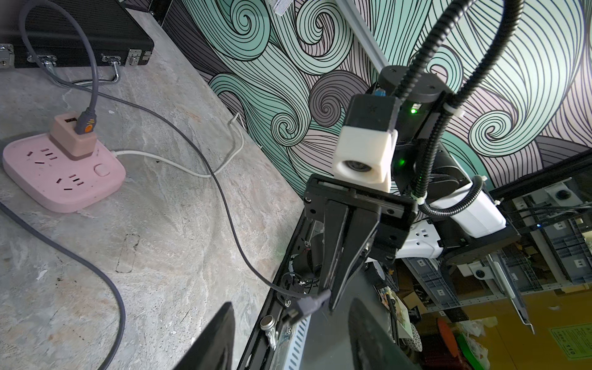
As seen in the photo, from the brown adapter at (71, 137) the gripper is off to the right.
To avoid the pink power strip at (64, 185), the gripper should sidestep right.
